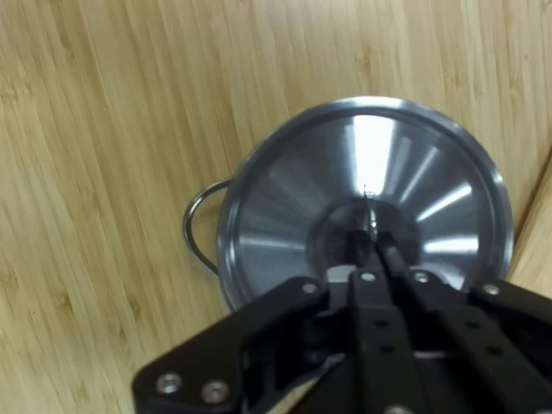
closer to camera (pixel (337,264) vs pixel (134,25)): Pixel (337,264).
closer to camera (pixel (325,227) vs pixel (20,389)): Pixel (325,227).
closer to camera (pixel (394,27) vs pixel (456,160)): Pixel (456,160).
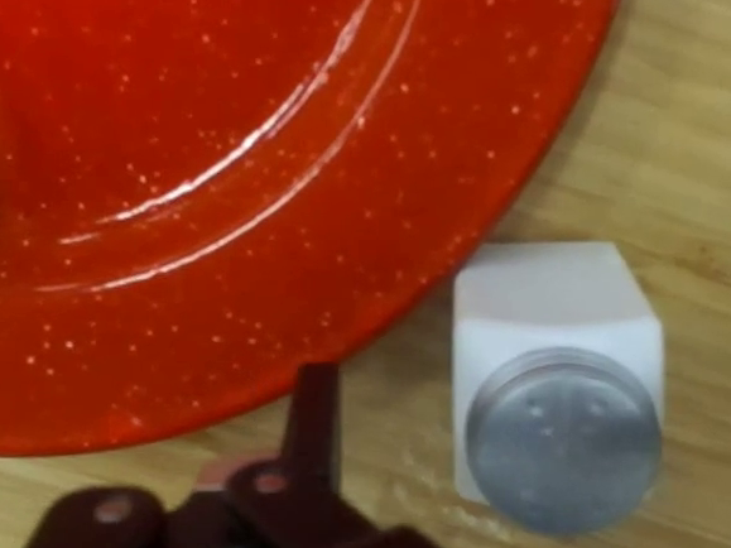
closer to camera (pixel (558,107) vs pixel (81,210)): Pixel (558,107).
